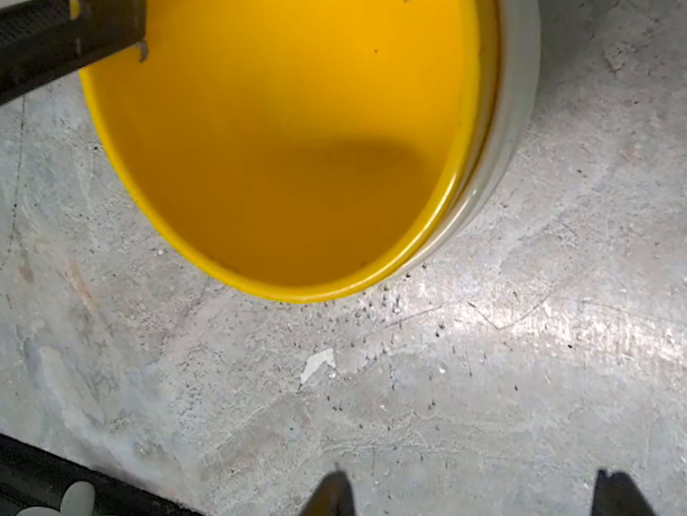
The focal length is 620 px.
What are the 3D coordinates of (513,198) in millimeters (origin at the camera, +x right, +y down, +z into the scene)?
(54, -18, 192)

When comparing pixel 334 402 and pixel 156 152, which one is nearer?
pixel 156 152

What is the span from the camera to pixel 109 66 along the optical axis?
17.1 cm

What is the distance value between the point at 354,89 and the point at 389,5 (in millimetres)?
25

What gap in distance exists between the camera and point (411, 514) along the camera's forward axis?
0.26 metres

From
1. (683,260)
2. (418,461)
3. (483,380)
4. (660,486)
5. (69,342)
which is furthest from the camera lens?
(69,342)

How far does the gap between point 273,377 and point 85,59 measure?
0.15 m

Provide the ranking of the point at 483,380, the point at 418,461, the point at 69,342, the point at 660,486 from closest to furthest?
the point at 660,486
the point at 483,380
the point at 418,461
the point at 69,342

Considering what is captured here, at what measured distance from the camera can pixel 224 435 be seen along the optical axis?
308mm

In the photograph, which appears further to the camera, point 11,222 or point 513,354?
point 11,222

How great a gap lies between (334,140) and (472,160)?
0.217ft

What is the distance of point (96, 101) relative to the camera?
0.559 feet

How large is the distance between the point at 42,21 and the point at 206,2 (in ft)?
0.13

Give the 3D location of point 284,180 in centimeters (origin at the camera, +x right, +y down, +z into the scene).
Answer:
(-1.5, -2.2, 18.5)

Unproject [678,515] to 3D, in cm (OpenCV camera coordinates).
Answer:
(10.4, 7.5, 19.0)

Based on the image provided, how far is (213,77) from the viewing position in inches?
7.22

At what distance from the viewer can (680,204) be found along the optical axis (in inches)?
6.39

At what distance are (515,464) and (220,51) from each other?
159 mm

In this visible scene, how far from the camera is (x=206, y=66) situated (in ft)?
0.60

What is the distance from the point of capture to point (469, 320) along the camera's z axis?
0.705 ft

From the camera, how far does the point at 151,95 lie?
0.18 meters

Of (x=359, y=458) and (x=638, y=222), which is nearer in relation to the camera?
(x=638, y=222)

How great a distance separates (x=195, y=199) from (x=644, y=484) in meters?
0.16
